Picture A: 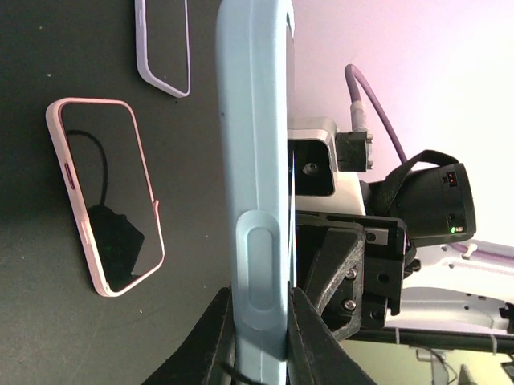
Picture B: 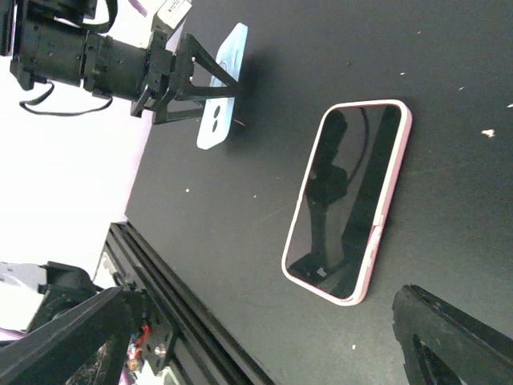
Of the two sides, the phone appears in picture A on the left.
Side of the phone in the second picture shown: right.
